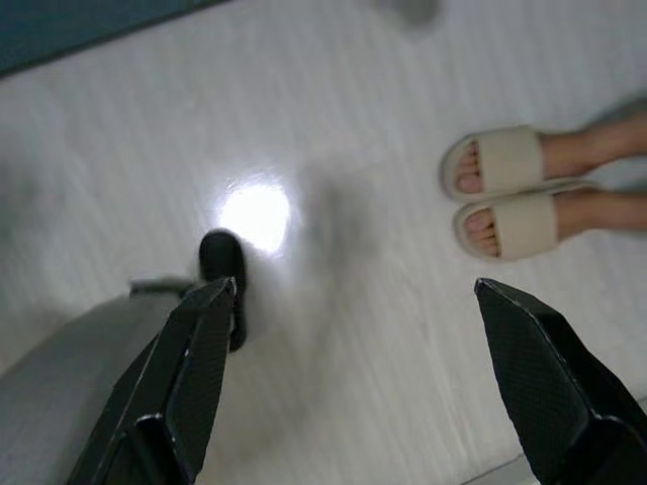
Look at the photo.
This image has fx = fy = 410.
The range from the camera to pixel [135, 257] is 64.7 cm.
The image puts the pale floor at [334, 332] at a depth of 69.4 cm.
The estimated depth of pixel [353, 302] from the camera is 68.8 cm.
